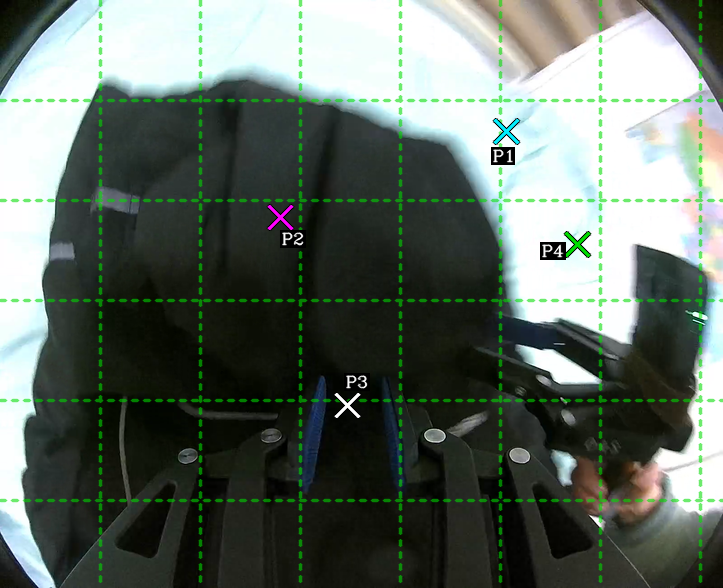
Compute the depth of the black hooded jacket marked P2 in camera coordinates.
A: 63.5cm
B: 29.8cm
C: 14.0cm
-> C
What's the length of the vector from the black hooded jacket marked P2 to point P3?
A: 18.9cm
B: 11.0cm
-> B
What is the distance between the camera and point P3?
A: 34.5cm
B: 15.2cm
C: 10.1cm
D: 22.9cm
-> B
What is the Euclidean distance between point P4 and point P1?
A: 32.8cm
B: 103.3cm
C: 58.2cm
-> A
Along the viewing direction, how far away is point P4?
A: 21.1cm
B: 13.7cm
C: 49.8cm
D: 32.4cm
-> C
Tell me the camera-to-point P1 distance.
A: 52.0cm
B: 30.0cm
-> A
